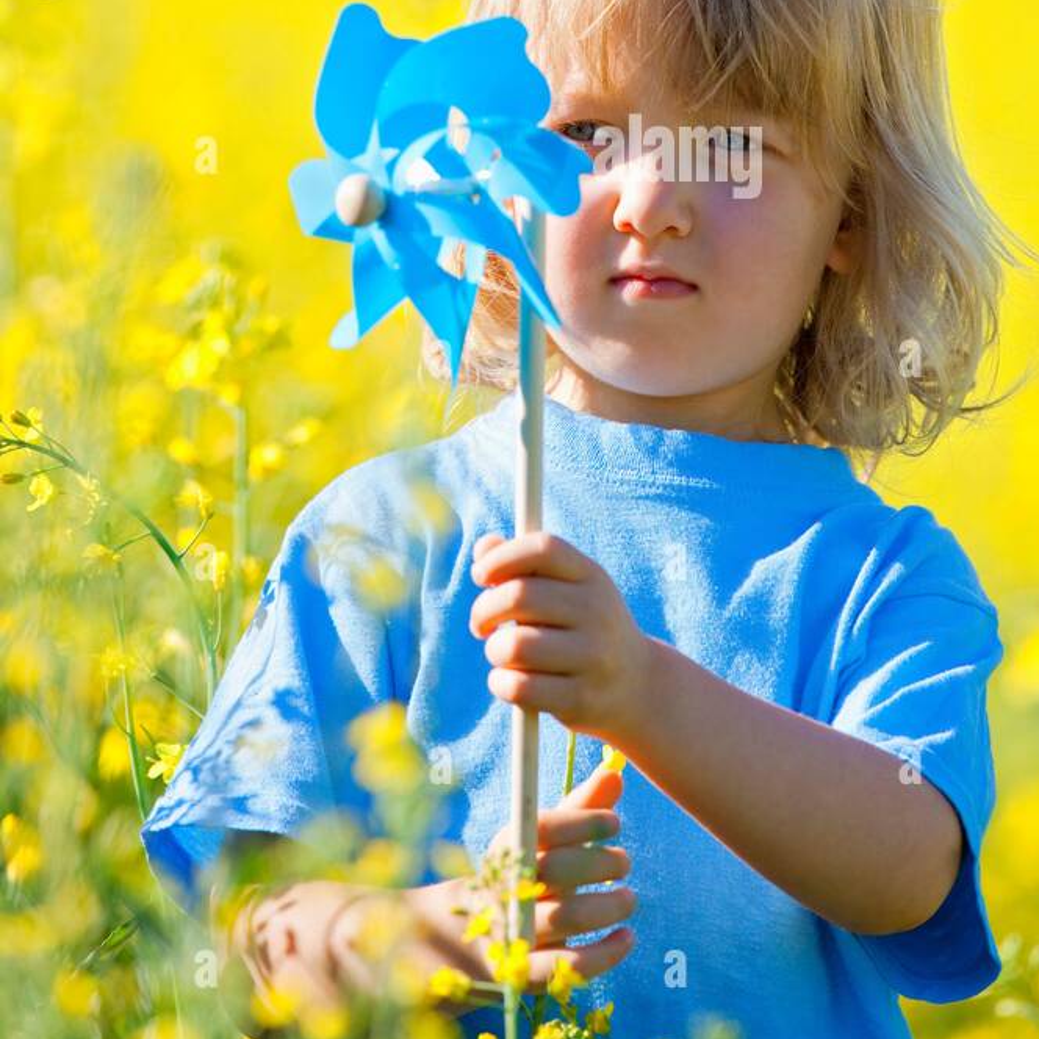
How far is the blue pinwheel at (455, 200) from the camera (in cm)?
167.0
